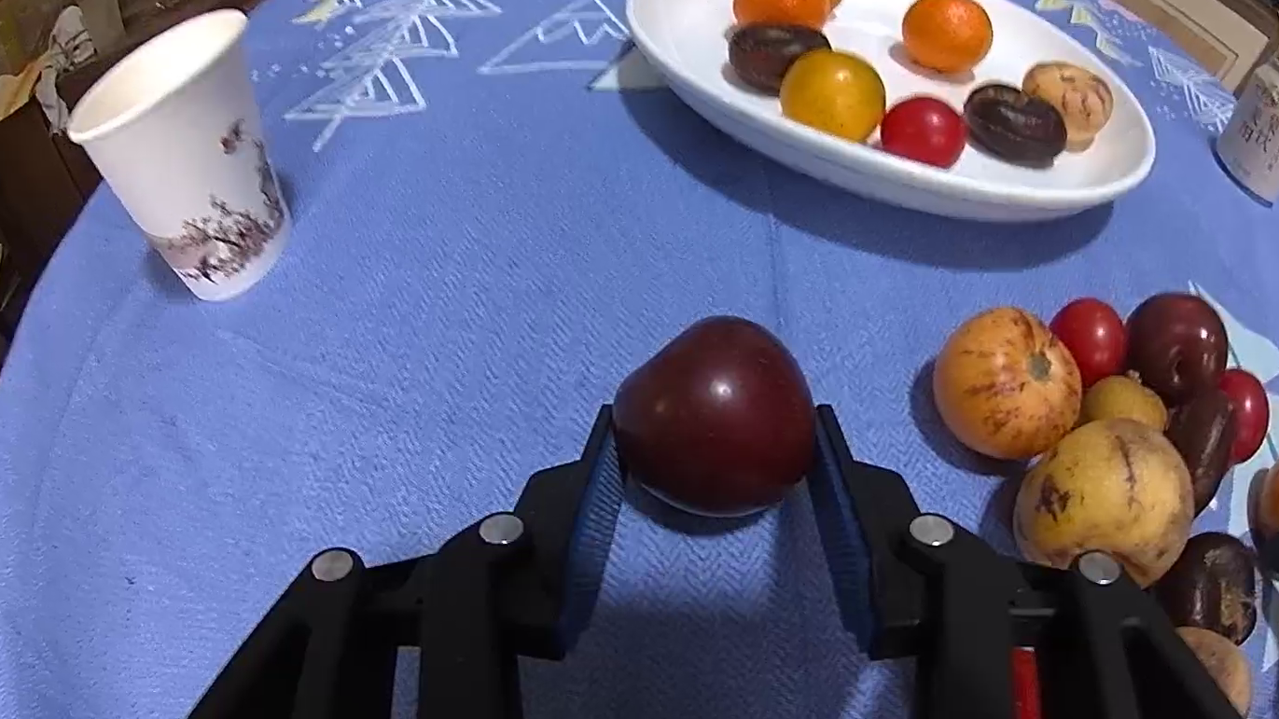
Given a maximum jaw aperture of 8.9 centimeters, is the dark red plum @ 715,413 too wide to be grasped between the jaws? Reply YES or NO.
Answer:
NO
depth relative to the camera, the dark red plum @ 715,413 vs the white oval plate @ 687,12: farther or closer?
Answer:
closer
The dark red plum @ 715,413 won't move. To reach it, does the white oval plate @ 687,12 go up or down in the image?
Answer:
down
